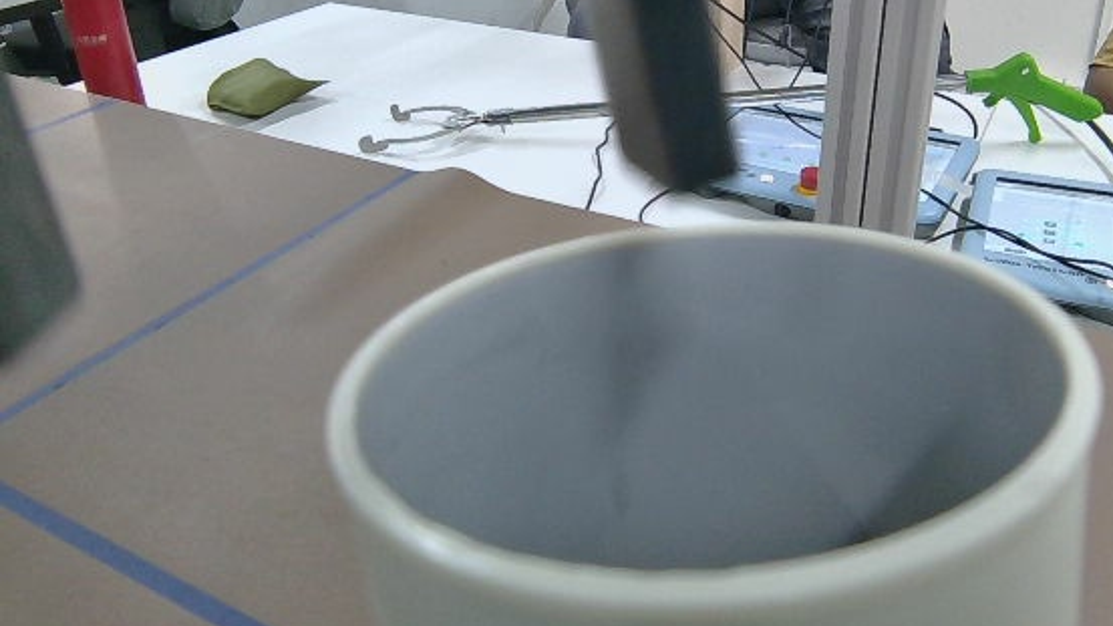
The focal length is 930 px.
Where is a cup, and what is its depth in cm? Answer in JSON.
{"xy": [739, 447], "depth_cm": 15.2}
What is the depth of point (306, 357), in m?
0.57
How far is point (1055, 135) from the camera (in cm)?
112.0
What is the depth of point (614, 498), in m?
0.15
